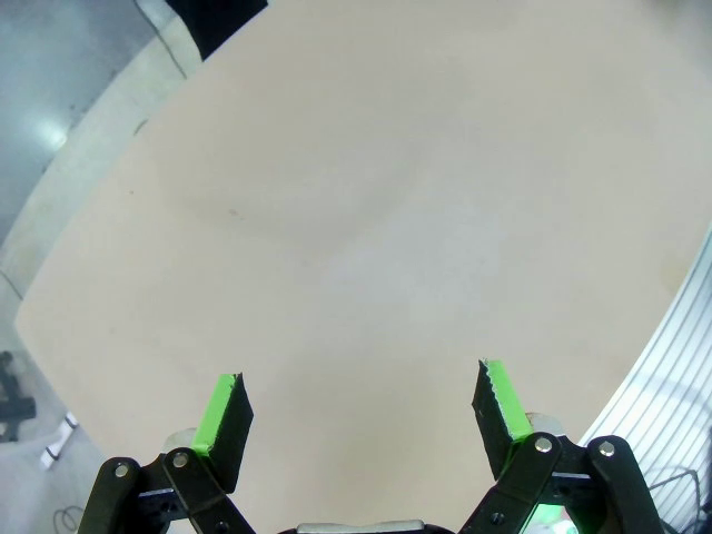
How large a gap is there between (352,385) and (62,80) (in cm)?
212.1

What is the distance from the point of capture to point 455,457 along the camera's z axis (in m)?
0.364

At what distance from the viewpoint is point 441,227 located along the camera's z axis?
388 millimetres

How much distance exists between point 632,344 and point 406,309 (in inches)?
10.20

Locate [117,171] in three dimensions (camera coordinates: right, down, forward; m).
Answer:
(-0.284, -0.121, 0.413)

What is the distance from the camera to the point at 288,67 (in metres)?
0.415

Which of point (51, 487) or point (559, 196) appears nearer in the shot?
point (559, 196)

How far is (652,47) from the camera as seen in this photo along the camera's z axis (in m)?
0.399

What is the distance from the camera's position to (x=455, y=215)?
1.275 feet

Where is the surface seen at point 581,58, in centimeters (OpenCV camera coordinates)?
(28.3, -27.0, 40.0)

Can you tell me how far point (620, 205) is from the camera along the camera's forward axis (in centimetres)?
38.1

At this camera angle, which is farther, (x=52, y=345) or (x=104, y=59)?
(x=104, y=59)

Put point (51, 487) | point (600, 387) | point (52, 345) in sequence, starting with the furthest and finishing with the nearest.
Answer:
point (51, 487), point (52, 345), point (600, 387)

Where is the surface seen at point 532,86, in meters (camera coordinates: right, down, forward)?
(0.203, -0.215, 0.399)

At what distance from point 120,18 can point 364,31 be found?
1.875m

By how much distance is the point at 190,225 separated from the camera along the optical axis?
1.317 feet

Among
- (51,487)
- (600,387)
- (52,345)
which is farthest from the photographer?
(51,487)

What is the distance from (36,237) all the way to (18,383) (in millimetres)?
682

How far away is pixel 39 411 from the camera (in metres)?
1.319

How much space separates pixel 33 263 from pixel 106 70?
0.938m

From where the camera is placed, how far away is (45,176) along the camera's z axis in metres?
1.422

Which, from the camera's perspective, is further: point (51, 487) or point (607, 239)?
point (51, 487)

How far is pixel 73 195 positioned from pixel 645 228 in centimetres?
185.9
